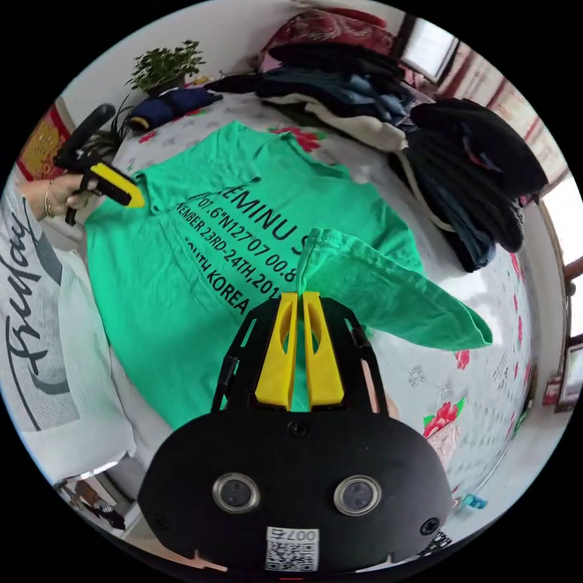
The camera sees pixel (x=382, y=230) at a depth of 28 cm.
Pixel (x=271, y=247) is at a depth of 25 cm.
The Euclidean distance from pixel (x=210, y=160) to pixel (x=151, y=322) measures 34 cm.
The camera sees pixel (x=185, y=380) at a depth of 19 cm.
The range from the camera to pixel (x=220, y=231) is 25 cm.
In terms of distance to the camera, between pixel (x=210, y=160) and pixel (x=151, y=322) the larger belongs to pixel (x=210, y=160).
